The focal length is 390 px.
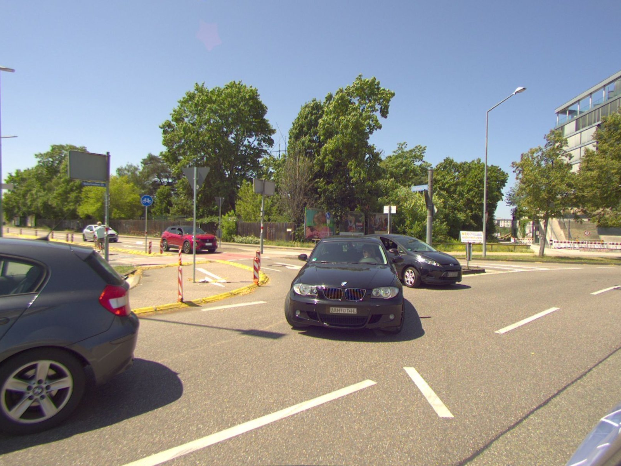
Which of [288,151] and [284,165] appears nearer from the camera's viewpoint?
[284,165]

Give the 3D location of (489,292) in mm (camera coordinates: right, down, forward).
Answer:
(4441, 1430, 9651)

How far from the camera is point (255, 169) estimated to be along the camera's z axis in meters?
51.7

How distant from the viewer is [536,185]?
26146mm

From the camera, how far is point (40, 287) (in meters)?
2.89

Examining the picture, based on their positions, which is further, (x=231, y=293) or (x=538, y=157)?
(x=538, y=157)

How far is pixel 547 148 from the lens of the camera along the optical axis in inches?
1066

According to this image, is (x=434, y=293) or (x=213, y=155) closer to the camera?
(x=434, y=293)

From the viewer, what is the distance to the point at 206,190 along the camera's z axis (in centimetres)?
5180

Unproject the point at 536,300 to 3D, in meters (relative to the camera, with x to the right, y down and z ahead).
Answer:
(5.00, 1.43, 8.62)

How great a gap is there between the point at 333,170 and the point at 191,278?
1080 inches

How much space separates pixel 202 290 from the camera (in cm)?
961

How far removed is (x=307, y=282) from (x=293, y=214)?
29593 millimetres

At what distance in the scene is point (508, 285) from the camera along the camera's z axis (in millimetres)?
11207

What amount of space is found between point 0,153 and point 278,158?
2683cm

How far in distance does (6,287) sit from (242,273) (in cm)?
1003

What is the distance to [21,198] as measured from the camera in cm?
7871

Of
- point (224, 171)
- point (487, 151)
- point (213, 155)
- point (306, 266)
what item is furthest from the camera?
point (213, 155)

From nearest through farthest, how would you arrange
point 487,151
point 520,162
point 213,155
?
point 487,151, point 520,162, point 213,155

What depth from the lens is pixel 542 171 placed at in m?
27.2

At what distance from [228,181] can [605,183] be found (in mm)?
39902

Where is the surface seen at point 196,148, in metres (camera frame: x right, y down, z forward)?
(-14.32, -10.23, 48.19)

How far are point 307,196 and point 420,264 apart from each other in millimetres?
27556
